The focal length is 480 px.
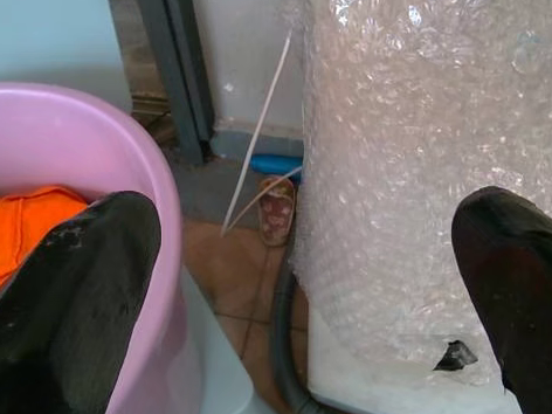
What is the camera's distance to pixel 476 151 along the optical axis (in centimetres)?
19.3

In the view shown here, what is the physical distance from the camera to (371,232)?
251mm

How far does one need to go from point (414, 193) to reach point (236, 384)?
375 millimetres

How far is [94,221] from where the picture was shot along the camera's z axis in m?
0.08

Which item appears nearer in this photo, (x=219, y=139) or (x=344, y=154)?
(x=344, y=154)

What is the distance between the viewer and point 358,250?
0.27 meters

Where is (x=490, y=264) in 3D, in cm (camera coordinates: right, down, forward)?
(3.9, 1.0, 8.6)

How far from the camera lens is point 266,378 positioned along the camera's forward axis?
81.9 centimetres

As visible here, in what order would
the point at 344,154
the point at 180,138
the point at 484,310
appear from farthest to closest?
the point at 180,138
the point at 344,154
the point at 484,310

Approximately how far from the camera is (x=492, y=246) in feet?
0.28

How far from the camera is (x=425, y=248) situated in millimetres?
242

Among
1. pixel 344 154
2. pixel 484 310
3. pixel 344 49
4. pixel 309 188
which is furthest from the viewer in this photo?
pixel 309 188

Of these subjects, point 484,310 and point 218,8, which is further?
point 218,8

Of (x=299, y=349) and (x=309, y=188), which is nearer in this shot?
(x=309, y=188)

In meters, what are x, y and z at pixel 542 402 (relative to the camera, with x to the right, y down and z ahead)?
(0.041, 0.030, 0.074)

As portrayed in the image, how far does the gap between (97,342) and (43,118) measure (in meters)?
0.34

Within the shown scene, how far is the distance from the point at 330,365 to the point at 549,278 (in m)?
0.54

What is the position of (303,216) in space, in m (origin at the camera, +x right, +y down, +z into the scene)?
(0.017, 0.006, 0.303)

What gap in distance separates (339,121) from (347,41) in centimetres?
4.0

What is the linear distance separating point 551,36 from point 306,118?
12.2 cm

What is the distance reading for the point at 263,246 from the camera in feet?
3.08

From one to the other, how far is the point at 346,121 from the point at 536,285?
150 millimetres

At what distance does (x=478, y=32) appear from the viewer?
0.528ft
